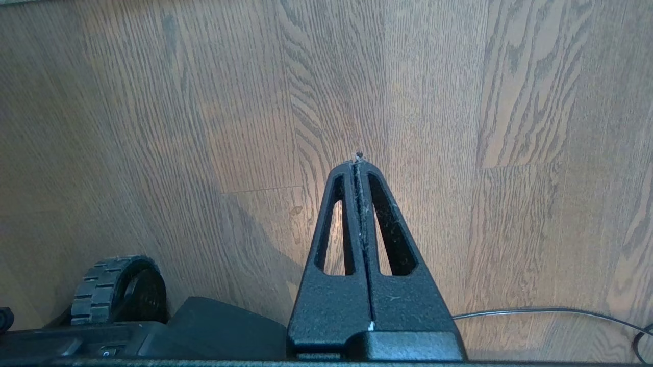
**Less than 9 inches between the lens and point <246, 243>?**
Nope

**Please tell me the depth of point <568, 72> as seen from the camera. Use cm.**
Estimated at 39.9 centimetres.

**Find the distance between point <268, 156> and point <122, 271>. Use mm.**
Somewhere around 258 millimetres.

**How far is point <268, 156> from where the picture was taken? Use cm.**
That's 45.9 centimetres.

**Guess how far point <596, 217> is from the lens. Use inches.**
About 18.8 inches.

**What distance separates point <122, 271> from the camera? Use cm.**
Estimated at 45.2 centimetres.

